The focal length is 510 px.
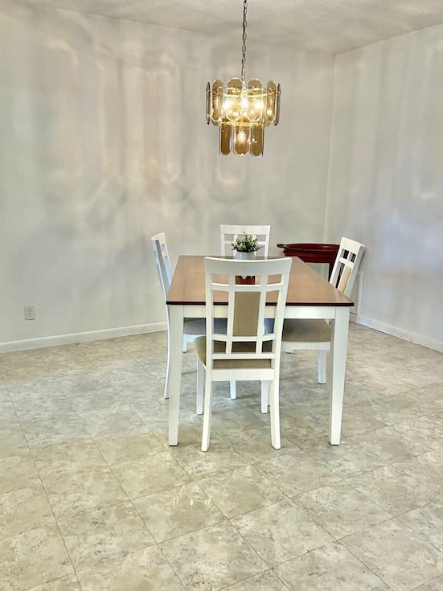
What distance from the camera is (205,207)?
15.2 ft

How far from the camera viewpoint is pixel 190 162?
176 inches

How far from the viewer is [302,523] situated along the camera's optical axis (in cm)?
201

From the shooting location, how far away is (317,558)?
5.96 ft

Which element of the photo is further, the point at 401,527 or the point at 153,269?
the point at 153,269

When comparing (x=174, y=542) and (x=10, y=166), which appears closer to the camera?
(x=174, y=542)

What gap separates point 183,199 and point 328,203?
1593mm

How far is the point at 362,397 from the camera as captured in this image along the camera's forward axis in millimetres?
3205

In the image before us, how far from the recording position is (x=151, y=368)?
3666 millimetres

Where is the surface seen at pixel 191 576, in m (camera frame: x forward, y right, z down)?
(1.72, -0.10, 0.95)

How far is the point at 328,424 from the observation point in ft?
9.32

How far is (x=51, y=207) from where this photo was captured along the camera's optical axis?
398cm

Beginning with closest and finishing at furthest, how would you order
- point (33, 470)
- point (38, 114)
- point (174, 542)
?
point (174, 542)
point (33, 470)
point (38, 114)

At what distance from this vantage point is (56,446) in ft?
8.40

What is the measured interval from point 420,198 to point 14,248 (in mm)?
3258

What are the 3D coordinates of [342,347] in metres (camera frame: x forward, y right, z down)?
(2.53, 0.60, 0.26)

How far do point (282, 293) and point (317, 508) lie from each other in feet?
3.06

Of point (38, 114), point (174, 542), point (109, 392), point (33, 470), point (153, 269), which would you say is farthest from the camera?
point (153, 269)

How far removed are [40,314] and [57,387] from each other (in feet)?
3.15

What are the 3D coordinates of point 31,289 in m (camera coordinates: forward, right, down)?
(4.01, -1.48, -0.04)

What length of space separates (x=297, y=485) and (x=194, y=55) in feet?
11.7

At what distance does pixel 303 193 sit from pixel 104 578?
4.11 meters
